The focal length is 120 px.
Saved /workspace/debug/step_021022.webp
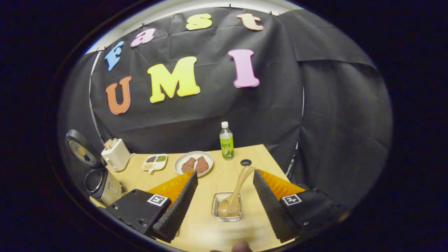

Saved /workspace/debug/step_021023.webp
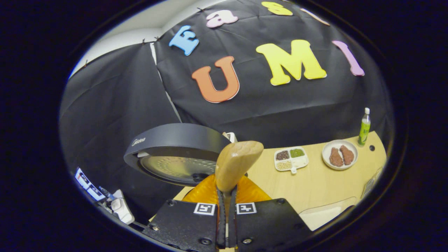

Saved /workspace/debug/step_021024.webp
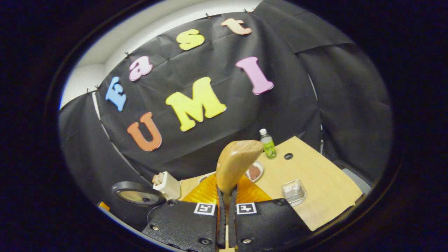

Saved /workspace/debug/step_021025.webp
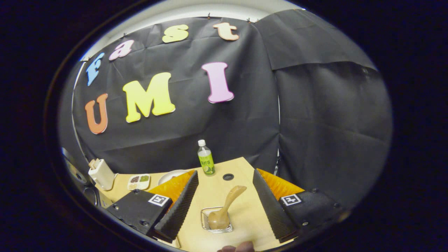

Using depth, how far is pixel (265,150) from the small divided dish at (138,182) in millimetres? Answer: 946 millimetres
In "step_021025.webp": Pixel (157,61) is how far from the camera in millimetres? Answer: 515 millimetres
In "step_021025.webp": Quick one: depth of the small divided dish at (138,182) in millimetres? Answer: 421 millimetres
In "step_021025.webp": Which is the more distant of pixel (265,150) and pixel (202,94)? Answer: Pixel (265,150)
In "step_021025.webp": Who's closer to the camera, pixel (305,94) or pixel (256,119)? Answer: Pixel (305,94)
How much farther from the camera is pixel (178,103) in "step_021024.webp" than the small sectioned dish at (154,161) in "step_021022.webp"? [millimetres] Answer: 171 millimetres
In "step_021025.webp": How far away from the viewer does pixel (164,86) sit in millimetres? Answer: 581 millimetres
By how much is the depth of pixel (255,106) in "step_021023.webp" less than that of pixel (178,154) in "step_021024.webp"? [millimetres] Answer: 166 millimetres
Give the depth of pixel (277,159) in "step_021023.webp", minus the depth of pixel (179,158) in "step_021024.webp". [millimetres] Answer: -302 millimetres
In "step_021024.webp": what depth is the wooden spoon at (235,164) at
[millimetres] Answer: 82 millimetres
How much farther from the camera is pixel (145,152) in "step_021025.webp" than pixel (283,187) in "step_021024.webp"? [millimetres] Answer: 203 millimetres
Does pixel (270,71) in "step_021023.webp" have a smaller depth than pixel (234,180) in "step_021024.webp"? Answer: No
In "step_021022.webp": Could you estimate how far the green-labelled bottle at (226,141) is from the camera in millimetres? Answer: 501 millimetres
